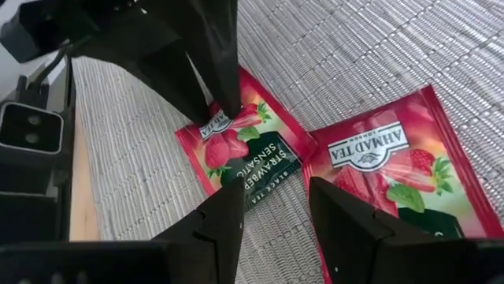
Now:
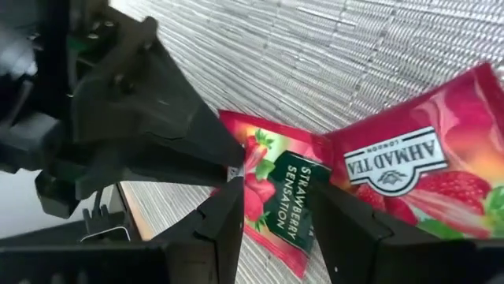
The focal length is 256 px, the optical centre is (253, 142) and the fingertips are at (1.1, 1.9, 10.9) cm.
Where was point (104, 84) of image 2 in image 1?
out of view
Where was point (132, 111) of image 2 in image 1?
[199, 15]
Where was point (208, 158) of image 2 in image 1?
[211, 95]
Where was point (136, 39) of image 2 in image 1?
out of view
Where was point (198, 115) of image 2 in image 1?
[230, 57]
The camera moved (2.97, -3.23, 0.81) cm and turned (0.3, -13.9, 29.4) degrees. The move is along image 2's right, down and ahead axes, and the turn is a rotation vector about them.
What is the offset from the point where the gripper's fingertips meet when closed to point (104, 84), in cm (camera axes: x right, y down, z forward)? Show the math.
Match in image 1: out of view, so can't triangulate
Estimated depth ~ 10.5 cm
Right of the camera = (x - centre x) * depth / focal length = (104 - 253) * 10.5 / 256 = -6.1 cm
Down from the camera = (y - centre y) * depth / focal length = (84 - 142) * 10.5 / 256 = -2.4 cm
Offset = (right, down, depth) - fingertips = (-6.1, -2.4, 10.5) - (1.1, 1.9, 10.9) = (-7.2, -4.3, -0.4) cm
Would closing now pinch that exact spot? no
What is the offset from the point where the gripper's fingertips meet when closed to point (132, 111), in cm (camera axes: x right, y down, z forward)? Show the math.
Match in image 1: (199, 15)
Lens distortion: small
With the camera's turn undone = (199, 15) rotated by (-0.3, 13.9, -29.4) degrees = (207, 48)
Disparity in x = 207 - 132 = 75 px
Pixels from centre = 207 - 253 = -46 px
Depth = (focal length * move right - pixels from centre * move ahead) / disparity = (256 * 2.97 - (-46) * 0.81) / 75 = (760.32 - (-37.26)) / 75 = 797.58 / 75 = 10.6 cm
Right of the camera = (x - centre x) * depth / focal length = (132 - 253) * 10.6 / 256 = -5.0 cm
Down from the camera = (y - centre y) * depth / focal length = (111 - 142) * 10.6 / 256 = -1.3 cm
Offset = (right, down, depth) - fingertips = (-5.0, -1.3, 10.6) - (1.1, 1.9, 10.9) = (-6.1, -3.2, -0.3) cm
Would closing now pinch that exact spot? no
